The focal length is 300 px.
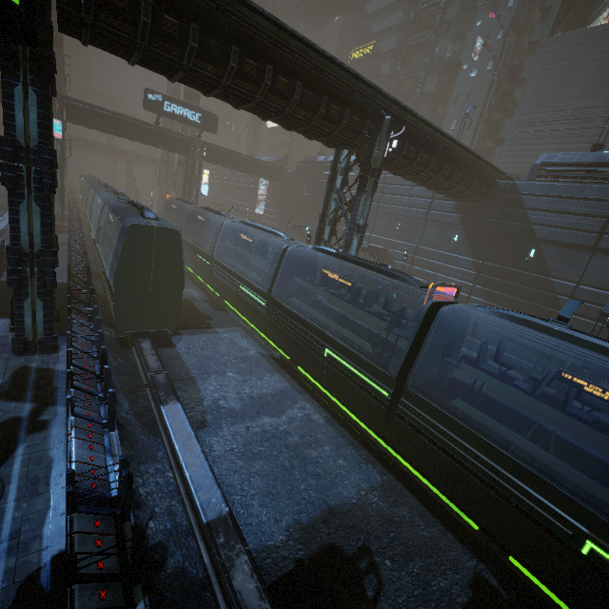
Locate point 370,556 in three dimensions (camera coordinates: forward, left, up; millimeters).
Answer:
(7512, -1631, -6209)

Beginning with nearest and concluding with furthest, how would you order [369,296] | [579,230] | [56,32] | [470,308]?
[470,308]
[369,296]
[579,230]
[56,32]

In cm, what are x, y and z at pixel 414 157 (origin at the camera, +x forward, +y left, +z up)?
(1709, -617, 825)

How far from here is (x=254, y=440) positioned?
1034 centimetres

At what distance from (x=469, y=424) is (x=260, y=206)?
161ft

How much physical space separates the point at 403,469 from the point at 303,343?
606cm

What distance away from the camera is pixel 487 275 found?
23.7 m

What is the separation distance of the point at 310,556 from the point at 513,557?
5.44 meters

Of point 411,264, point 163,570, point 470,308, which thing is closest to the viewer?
point 163,570

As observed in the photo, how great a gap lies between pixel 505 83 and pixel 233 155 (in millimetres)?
36183

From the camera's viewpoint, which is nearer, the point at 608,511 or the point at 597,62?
the point at 608,511

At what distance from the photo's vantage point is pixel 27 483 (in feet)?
20.7

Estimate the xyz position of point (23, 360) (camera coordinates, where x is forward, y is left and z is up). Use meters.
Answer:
(10.01, 9.24, -1.83)

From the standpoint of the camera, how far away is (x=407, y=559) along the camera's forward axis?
7.62 metres

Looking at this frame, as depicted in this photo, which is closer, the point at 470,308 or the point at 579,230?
the point at 470,308

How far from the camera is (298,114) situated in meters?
12.9

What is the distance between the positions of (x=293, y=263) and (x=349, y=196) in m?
23.0

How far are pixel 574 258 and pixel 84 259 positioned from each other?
103 ft

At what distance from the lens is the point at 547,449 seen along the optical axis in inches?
313

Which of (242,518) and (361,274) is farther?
(361,274)

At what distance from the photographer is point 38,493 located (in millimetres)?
6188

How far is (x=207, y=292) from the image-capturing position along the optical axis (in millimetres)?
24391

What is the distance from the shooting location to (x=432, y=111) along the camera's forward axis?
4203 centimetres
